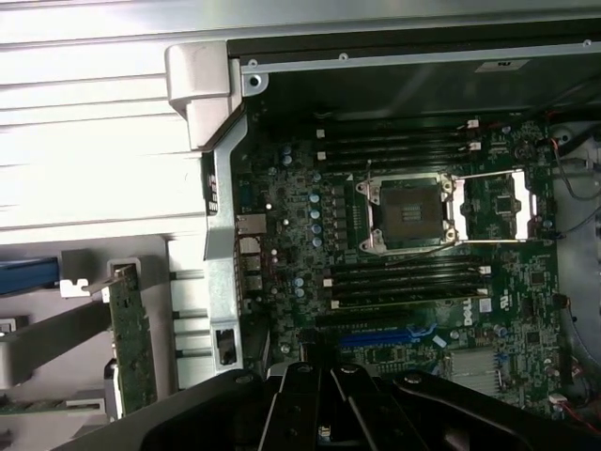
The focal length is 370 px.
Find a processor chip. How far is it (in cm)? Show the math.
Location: (411, 210)
Endpoints: (381, 215), (441, 211)
Apparent size = sqrt((441 - 381)^2 + (215 - 211)^2) = 60 px
Real size ≈ 5.8 cm
Distance from the camera = focal length * real size / apparent size = 370 * 5.8 / 60 = 35.8 cm
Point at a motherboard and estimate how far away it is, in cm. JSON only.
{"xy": [397, 239], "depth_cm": 35.2}
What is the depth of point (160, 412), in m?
0.08
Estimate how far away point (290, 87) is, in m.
0.23
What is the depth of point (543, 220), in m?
0.36
